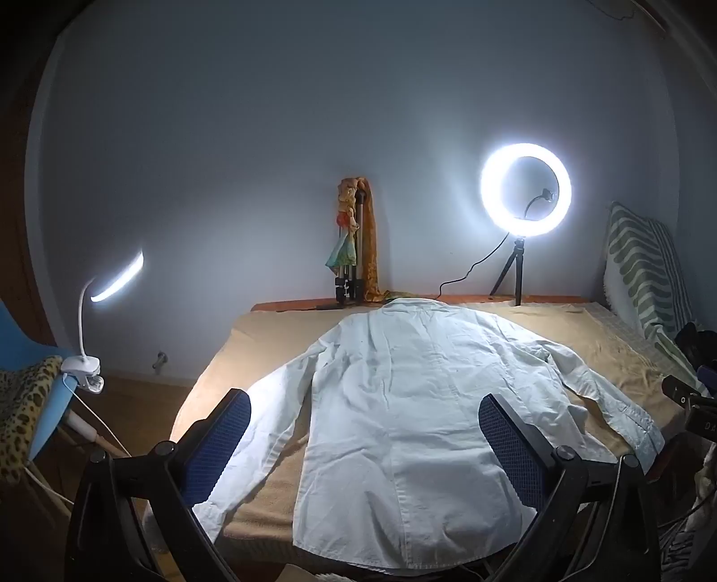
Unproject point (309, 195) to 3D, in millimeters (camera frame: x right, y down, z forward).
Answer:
(-143, -304, 678)

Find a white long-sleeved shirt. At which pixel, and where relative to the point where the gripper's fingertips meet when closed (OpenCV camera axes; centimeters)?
(403,403), offset (6.2, 10.8, 27.1)

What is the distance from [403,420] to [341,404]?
9.9 cm

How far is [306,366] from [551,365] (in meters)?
0.47

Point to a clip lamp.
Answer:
(112, 287)

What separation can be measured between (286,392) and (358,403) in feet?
0.36

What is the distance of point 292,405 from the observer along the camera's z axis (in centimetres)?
37.8

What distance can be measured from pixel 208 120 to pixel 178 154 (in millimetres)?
138

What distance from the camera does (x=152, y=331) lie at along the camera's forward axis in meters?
0.84

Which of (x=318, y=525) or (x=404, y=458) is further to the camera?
(x=404, y=458)

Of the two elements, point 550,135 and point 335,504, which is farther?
point 550,135

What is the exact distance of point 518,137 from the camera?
602 mm

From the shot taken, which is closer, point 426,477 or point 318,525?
point 318,525

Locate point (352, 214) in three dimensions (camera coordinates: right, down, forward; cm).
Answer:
(-2.7, -23.0, 63.5)

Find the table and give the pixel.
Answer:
(605, 354)

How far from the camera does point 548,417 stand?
0.33 meters

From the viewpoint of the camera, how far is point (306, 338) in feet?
1.92

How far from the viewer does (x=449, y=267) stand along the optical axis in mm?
777

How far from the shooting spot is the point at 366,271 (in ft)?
2.38

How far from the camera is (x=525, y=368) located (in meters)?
0.45
